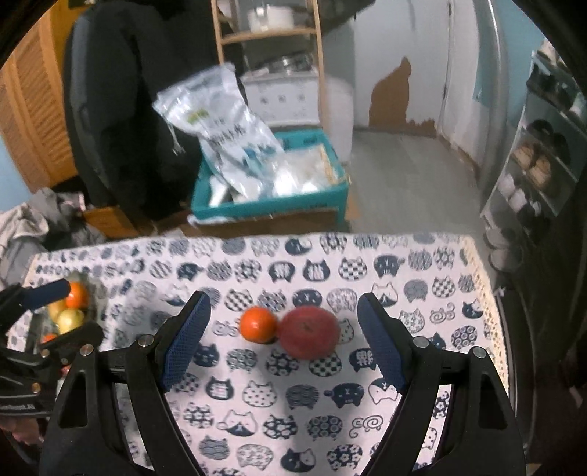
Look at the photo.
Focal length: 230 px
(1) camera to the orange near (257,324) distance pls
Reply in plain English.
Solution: Roughly 25.5 cm.
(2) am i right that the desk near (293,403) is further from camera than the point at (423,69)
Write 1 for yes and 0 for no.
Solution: 0
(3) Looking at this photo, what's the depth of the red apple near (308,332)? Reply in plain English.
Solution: The camera is 23.2 cm from the red apple near (308,332).
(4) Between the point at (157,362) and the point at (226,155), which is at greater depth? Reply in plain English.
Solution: The more distant is the point at (226,155).
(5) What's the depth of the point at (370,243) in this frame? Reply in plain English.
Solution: 33.2 cm.
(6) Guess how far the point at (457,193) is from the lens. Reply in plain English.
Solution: 98.0 cm.
